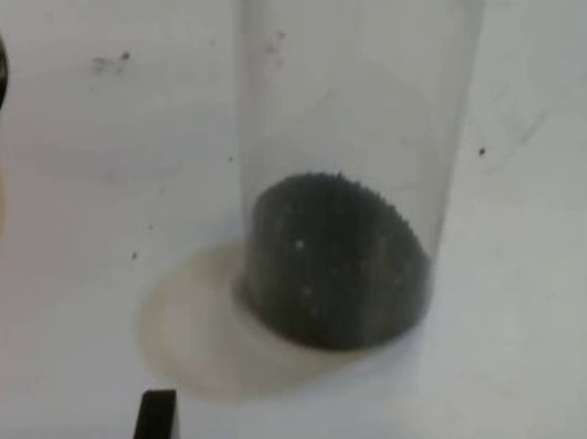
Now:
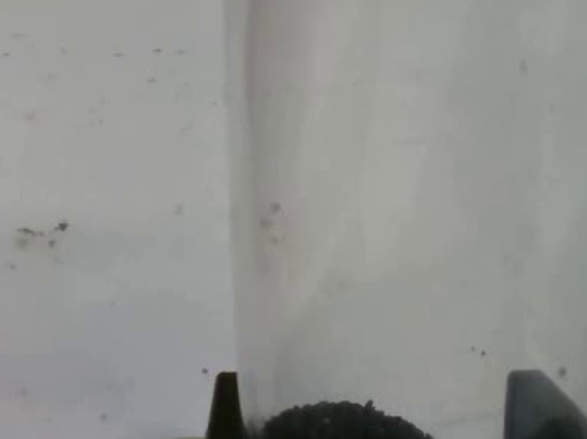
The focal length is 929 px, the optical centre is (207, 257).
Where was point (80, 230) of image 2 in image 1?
[140, 59]
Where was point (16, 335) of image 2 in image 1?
[99, 138]
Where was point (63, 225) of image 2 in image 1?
[126, 55]
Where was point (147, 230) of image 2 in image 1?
[189, 59]
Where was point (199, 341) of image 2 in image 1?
[227, 140]
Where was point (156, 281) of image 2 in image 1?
[196, 98]
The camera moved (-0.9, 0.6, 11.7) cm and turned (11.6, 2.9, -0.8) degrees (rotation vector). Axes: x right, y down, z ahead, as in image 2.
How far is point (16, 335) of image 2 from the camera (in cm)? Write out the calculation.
Same point in image 1: (99, 138)
Lens distortion: small
Without the rotation = (99, 138) rotated by (-11.6, -2.9, 0.8) degrees = (52, 325)
Shift in x = 52 − 16 = 36 px
Pixels from centre = 52 − 207 = -155 px
Depth = (focal length × move right − pixels from centre × move ahead) ÷ shift = (929 × (-0.9) − (-155) × 11.7) ÷ 36 = (-836.1 − (-1813.5)) ÷ 36 = 977.4 ÷ 36 = 27.1 cm
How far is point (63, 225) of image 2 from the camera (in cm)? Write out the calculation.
Same point in image 1: (126, 55)
Lens distortion: small
Without the rotation = (126, 55) rotated by (-11.6, -2.9, 0.8) degrees = (82, 244)
Shift in x = 82 − 63 = 19 px
Pixels from centre = 82 − 207 = -125 px
Depth = (focal length × move right − pixels from centre × move ahead) ÷ shift = (929 × (-0.9) − (-125) × 11.7) ÷ 19 = (-836.1 − (-1462.5)) ÷ 19 = 626.4 ÷ 19 = 33.0 cm
